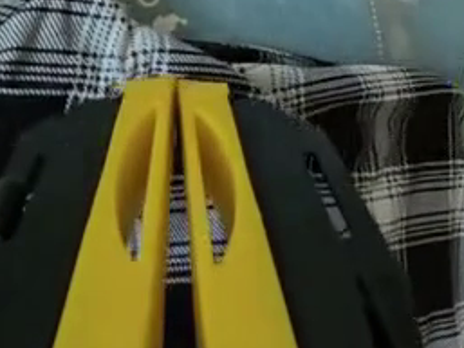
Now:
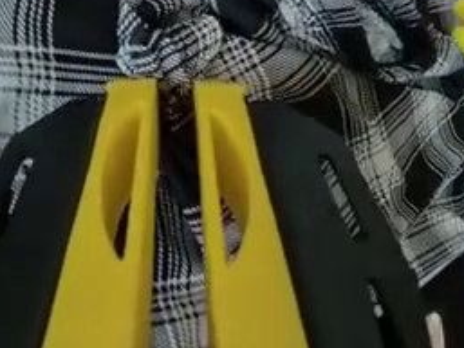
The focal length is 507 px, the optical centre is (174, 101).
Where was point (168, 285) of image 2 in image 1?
out of view
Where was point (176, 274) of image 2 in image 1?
out of view
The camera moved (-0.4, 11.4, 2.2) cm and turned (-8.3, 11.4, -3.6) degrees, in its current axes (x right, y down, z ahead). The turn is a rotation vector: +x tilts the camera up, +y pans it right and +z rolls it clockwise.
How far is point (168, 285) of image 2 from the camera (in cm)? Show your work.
Match in image 1: out of view, so can't triangulate
Depth ~ 20.4 cm
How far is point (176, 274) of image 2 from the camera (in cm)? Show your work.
Match in image 1: out of view, so can't triangulate
Depth ~ 20.6 cm
